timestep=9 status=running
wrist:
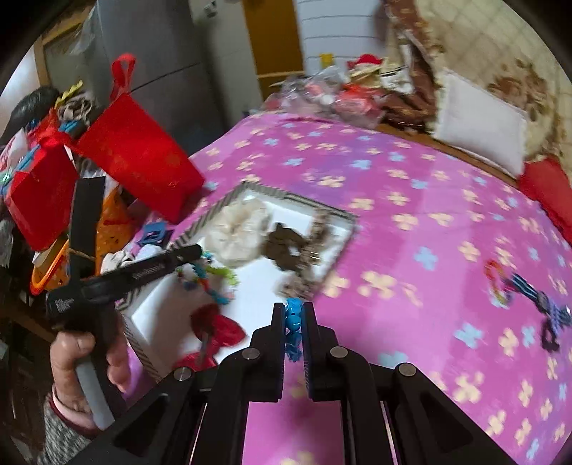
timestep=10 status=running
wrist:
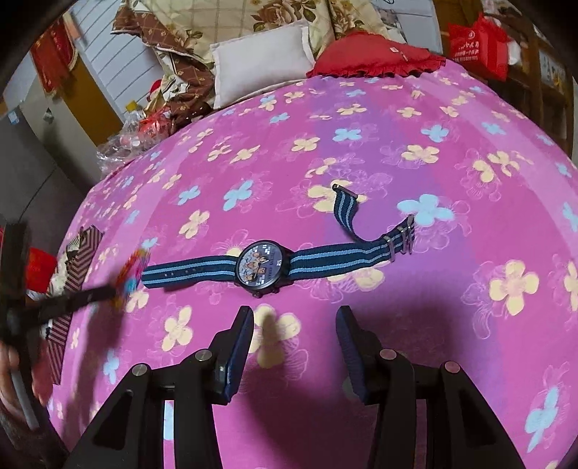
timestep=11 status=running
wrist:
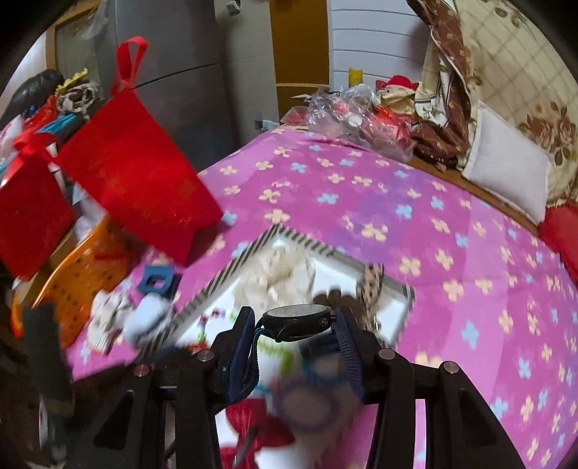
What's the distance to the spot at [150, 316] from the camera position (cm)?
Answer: The depth is 24.3 centimetres.
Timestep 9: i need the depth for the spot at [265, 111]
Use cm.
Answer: Around 81.1 centimetres.
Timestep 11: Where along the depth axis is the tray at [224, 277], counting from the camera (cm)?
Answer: Maybe 28.9 centimetres.
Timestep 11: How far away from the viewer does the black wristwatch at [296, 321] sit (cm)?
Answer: I'd estimate 10.9 centimetres.
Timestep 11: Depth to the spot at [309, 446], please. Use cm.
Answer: I'd say 16.8 centimetres.
